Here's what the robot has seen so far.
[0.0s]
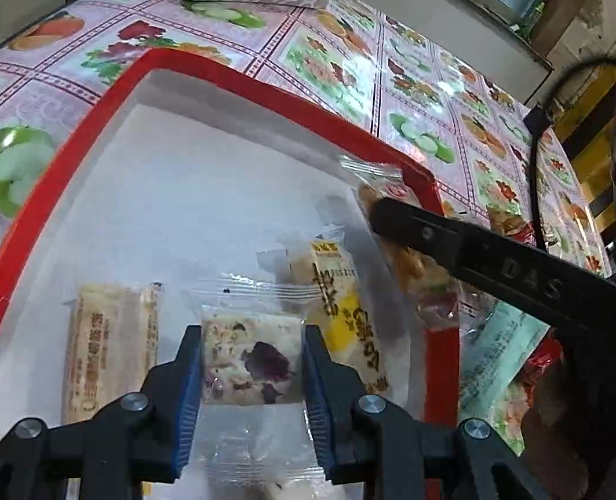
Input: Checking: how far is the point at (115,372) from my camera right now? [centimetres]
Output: 10.3 cm.
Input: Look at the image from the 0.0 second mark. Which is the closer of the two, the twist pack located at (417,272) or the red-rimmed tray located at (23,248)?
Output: The red-rimmed tray.
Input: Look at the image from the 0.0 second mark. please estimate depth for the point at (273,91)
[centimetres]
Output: 19.1 cm.
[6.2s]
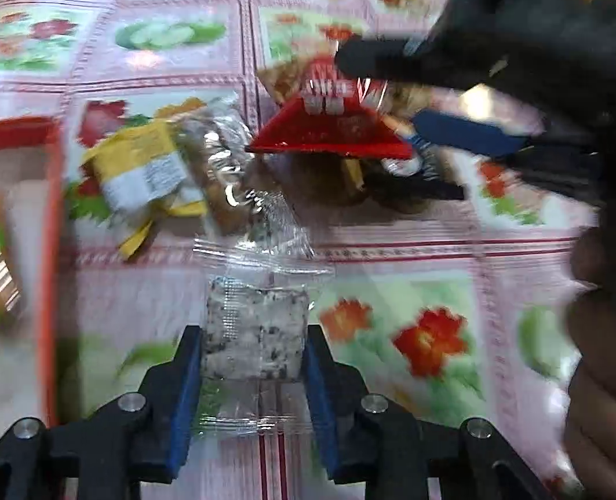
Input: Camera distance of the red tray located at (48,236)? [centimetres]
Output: 10.2 cm.
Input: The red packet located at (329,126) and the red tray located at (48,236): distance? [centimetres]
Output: 12.2 cm.
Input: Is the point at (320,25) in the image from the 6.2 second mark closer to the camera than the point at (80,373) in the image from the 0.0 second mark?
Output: No.
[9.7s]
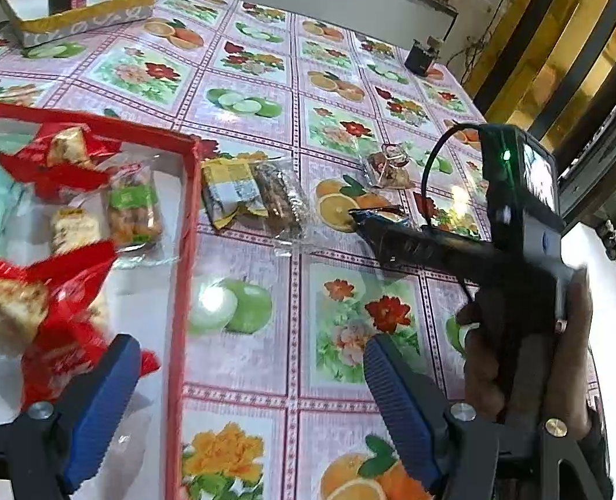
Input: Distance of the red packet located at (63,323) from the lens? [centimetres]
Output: 10.8 cm.
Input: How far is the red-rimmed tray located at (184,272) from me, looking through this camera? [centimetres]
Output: 19.0 cm.
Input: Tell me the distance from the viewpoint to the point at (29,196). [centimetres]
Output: 18.3 cm.
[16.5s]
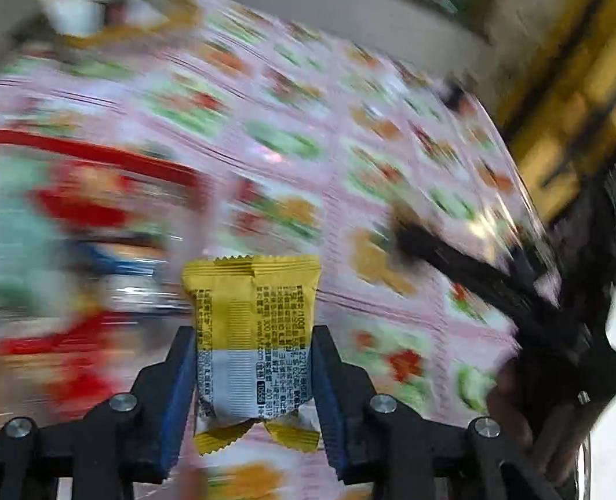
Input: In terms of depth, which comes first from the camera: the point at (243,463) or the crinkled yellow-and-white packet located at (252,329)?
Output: The crinkled yellow-and-white packet located at (252,329).
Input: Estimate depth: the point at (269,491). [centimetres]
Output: 19.0 cm.
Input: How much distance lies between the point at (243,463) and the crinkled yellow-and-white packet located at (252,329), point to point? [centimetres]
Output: 13.6 cm.
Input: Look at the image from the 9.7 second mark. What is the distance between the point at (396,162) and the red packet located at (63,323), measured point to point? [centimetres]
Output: 32.0 cm.
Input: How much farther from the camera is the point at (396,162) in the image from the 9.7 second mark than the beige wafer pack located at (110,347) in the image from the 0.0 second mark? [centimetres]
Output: 24.0 cm.
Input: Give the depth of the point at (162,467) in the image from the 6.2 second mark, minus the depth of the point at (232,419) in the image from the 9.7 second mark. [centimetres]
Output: -12.5 cm.
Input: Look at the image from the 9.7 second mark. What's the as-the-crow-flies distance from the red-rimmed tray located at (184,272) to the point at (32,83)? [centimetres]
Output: 25.6 cm.
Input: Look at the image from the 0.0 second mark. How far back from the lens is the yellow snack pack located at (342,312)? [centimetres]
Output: 15.3 cm.
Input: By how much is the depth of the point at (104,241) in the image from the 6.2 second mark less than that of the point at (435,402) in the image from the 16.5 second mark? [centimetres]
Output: 12.9 cm.
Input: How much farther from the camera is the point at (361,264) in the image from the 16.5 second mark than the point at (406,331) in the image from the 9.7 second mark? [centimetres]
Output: 6.1 cm.
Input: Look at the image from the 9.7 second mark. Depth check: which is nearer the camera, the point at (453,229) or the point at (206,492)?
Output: The point at (206,492).
